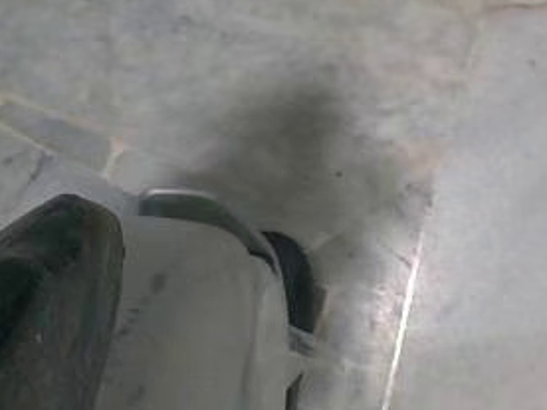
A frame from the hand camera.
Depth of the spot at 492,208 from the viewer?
0.610 m
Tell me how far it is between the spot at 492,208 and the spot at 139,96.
0.289 m
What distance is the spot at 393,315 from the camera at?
0.613 m
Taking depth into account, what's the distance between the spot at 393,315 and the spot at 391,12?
0.235 m
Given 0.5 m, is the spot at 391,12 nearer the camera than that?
no
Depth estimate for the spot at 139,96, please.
0.640 m
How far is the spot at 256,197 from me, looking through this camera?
0.627 m
